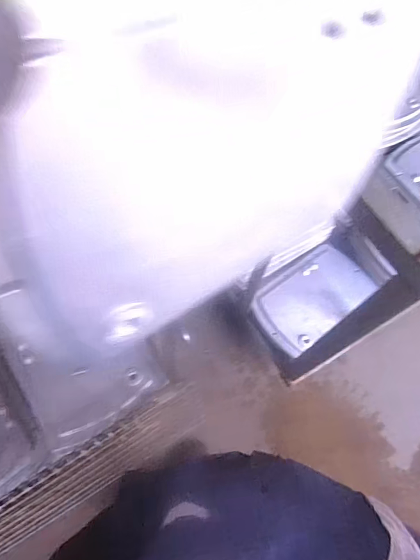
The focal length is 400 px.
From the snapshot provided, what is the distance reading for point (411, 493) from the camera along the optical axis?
4.137ft

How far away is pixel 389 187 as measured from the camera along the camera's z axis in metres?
1.289

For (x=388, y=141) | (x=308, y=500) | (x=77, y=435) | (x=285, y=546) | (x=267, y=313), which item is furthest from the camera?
(x=388, y=141)

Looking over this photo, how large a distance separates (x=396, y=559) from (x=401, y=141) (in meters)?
1.436

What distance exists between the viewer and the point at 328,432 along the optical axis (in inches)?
50.57

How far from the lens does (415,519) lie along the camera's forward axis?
1208mm

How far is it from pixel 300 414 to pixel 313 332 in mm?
301

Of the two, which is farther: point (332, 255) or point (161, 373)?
point (332, 255)

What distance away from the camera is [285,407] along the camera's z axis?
4.295 feet

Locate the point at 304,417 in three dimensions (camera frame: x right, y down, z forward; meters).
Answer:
(0.309, 0.449, 1.298)

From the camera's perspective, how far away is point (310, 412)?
51.16 inches

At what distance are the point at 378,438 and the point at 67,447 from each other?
96.0cm

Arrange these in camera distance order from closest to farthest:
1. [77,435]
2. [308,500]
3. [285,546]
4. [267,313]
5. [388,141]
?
[285,546] < [308,500] < [77,435] < [267,313] < [388,141]

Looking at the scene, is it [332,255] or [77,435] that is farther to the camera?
[332,255]

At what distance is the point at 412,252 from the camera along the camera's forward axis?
491 mm

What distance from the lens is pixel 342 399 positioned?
4.248 ft

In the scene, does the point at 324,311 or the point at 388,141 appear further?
the point at 388,141

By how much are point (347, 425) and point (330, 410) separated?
68 mm

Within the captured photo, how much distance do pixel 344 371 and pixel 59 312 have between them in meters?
1.211

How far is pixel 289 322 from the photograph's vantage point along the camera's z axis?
1.205 m

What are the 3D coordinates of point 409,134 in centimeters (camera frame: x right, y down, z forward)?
(69.1, -50.4, 137.4)

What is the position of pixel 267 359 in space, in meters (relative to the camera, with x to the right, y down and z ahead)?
(0.193, 0.263, 1.319)

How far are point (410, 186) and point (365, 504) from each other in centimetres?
124.5
